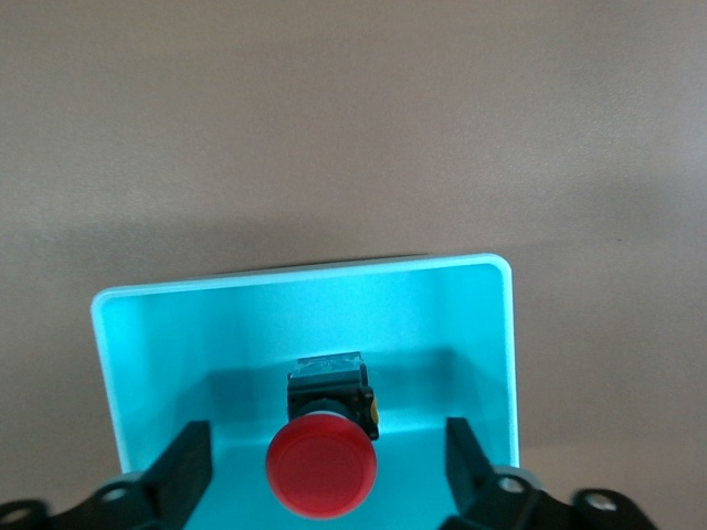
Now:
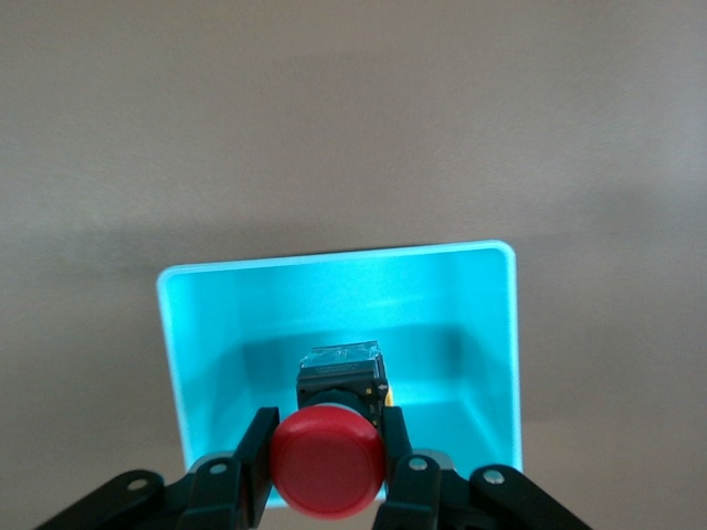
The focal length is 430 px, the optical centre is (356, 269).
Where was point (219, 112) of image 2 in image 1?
[176, 107]
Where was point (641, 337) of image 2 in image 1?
[652, 354]
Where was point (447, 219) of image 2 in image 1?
[436, 226]
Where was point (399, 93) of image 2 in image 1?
[379, 84]
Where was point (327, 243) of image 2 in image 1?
[301, 254]
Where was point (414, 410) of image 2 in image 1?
[402, 438]
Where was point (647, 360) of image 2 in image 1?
[660, 380]
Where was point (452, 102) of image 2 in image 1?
[439, 94]
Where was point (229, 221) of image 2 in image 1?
[190, 230]
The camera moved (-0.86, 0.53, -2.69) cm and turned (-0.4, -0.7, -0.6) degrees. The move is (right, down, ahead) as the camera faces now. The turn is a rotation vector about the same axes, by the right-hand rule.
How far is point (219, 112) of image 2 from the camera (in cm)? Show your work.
Same point in image 1: (176, 107)
Lens distortion: small
Without the rotation = (176, 107) rotated by (0.4, 0.7, 0.6) degrees = (183, 103)
Parallax in x = 183 - 219 = -36 px
Pixels from centre = 183 - 356 = -173 px
Depth = (focal length * move right - pixels from centre * move ahead) / parallax = (430 * (-0.86) - (-173) * (-2.69)) / (-36) = (-369.8 - 465.37) / (-36) = -835.17 / (-36) = 23.2 cm
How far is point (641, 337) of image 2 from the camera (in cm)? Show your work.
Same point in image 1: (652, 354)
Lens distortion: small
Without the rotation = (652, 354) rotated by (0.4, 0.7, 0.6) degrees = (658, 355)
Parallax in y = 355 - 337 = 18 px
Pixels from centre = 355 - 269 = 86 px
Depth = (focal length * move down - pixels from centre * move ahead) / parallax = (430 * 0.53 - 86 * (-2.69)) / 18 = (227.9 - (-231.34)) / 18 = 459.24 / 18 = 25.5 cm
